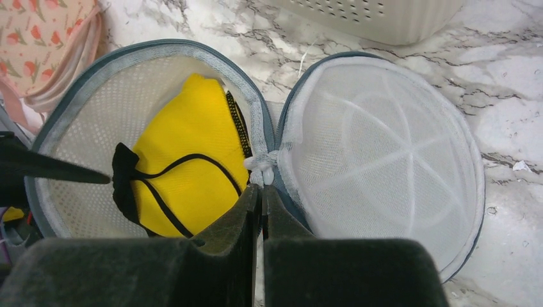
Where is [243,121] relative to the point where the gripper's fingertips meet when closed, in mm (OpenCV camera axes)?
(-13, -41, 38)

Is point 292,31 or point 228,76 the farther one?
point 292,31

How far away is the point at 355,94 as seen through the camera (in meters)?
0.165

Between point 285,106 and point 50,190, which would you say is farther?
point 50,190

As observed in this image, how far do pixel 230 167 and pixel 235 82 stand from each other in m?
0.060

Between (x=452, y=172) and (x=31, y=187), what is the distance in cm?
26.6

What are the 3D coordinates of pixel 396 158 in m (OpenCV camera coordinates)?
(0.072, 0.002, 0.162)

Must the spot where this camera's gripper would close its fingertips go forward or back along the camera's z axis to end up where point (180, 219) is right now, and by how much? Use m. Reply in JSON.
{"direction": "forward", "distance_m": 0.060}

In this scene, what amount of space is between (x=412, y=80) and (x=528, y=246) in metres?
0.144

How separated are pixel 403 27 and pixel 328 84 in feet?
0.279

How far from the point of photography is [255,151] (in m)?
0.150

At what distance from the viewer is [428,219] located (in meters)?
0.162

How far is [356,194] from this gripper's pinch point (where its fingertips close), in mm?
52

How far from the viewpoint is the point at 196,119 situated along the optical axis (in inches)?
7.89

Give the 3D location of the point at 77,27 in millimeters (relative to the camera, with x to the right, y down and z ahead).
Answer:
(-250, -164, 350)

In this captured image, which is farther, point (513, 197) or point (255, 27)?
point (255, 27)

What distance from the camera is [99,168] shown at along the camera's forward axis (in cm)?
20.5

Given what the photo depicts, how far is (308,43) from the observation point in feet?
0.882

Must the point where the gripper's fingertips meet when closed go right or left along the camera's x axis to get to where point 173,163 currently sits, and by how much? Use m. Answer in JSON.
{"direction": "left", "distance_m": 0.068}

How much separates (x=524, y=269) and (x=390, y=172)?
0.134 metres

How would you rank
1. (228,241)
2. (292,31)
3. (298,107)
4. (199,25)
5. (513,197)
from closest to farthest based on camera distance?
(228,241) → (298,107) → (513,197) → (292,31) → (199,25)

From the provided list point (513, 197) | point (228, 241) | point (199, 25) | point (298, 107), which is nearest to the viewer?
point (228, 241)

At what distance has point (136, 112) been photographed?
0.207m

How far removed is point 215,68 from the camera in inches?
6.63

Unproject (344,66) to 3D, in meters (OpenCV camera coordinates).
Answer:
(0.043, -0.054, 0.167)

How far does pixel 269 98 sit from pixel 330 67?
122 mm

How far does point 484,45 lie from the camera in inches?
8.36
